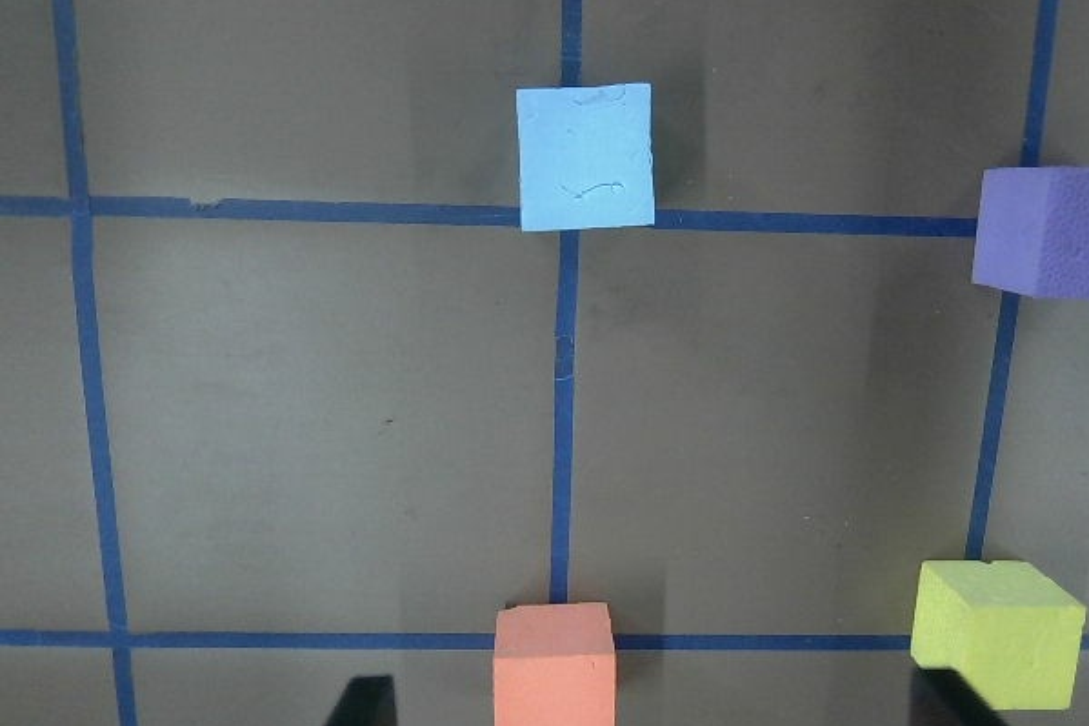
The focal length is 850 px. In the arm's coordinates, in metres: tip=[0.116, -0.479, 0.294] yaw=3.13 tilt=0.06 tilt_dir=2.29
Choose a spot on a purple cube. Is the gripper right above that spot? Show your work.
Purple cube: at (1064, 231)
Going straight down, the gripper lands at: (585, 406)
Gap right in the picture: about 0.217 m
Gap up in the picture: about 0.087 m
Picture right, in the arm's axes = (cos(yaw), sin(yaw)) = (cos(3.13), sin(3.13)) = (-1.000, 0.012)
Picture up, in the arm's axes = (-sin(yaw), cos(yaw)) = (-0.012, -1.000)
Move = gap right * picture right + gap up * picture up = 0.217 * (-1.000, 0.012) + 0.087 * (-0.012, -1.000) = (-0.218, -0.084) m
Target = tip + move = (0.116, -0.479) + (-0.218, -0.084) = (-0.102, -0.563) m
Length of the move = sqrt((-0.218)^2 + (-0.084)^2) = 0.234 m
Lined up (within 0.02 m)? 0.234 >= 0.02, so no
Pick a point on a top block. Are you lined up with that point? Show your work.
Top block: at (584, 139)
Going straight down, the gripper lands at: (585, 406)
Gap right in the picture: about 0.000 m
Gap up in the picture: about 0.131 m
Picture right, in the arm's axes = (cos(yaw), sin(yaw)) = (cos(3.13), sin(3.13)) = (-1.000, 0.012)
Picture up, in the arm's axes = (-sin(yaw), cos(yaw)) = (-0.012, -1.000)
Move = gap right * picture right + gap up * picture up = 0.000 * (-1.000, 0.012) + 0.131 * (-0.012, -1.000) = (-0.002, -0.131) m
Target = tip + move = (0.116, -0.479) + (-0.002, -0.131) = (0.114, -0.610) m
Length of the move = sqrt((-0.002)^2 + (-0.131)^2) = 0.131 m
Lined up (within 0.02 m)? 0.131 >= 0.02, so no
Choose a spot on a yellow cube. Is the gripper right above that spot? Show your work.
Yellow cube: at (1000, 623)
Going straight down, the gripper lands at: (585, 406)
Gap right in the picture: about 0.207 m
Gap up in the picture: about -0.109 m
Picture right, in the arm's axes = (cos(yaw), sin(yaw)) = (cos(3.13), sin(3.13)) = (-1.000, 0.012)
Picture up, in the arm's axes = (-sin(yaw), cos(yaw)) = (-0.012, -1.000)
Move = gap right * picture right + gap up * picture up = 0.207 * (-1.000, 0.012) + (-0.109) * (-0.012, -1.000) = (-0.206, 0.111) m
Target = tip + move = (0.116, -0.479) + (-0.206, 0.111) = (-0.090, -0.368) m
Length of the move = sqrt((-0.206)^2 + 0.111^2) = 0.234 m
Lined up (within 0.02 m)? 0.234 >= 0.02, so no
